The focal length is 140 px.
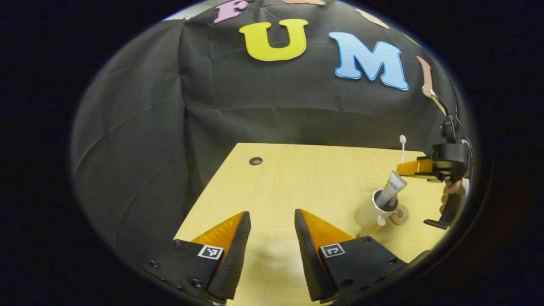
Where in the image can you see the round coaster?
(400,214)

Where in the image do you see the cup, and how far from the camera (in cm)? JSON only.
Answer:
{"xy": [374, 210], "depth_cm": 21.4}

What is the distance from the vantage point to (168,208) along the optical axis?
1.701 ft

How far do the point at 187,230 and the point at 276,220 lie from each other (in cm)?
25.0

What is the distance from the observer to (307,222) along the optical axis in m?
0.114

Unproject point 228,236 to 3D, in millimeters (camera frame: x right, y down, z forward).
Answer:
(-37, 77, 88)

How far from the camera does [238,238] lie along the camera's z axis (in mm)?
87

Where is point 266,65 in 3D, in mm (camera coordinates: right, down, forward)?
(-27, -464, 494)

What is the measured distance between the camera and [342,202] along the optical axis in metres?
0.337

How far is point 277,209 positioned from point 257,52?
726mm

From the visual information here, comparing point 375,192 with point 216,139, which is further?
point 216,139

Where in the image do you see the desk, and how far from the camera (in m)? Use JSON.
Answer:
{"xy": [306, 178], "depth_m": 0.441}

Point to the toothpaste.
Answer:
(392,187)

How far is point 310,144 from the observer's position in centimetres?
69.6

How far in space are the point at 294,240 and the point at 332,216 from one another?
12.6 cm

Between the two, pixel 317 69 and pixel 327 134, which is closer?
pixel 317 69

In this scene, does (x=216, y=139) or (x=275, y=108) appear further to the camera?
(x=216, y=139)

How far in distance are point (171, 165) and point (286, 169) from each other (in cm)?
60.6

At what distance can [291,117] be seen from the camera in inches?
24.74

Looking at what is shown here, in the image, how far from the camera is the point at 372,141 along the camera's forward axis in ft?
1.917

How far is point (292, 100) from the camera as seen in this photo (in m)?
0.575
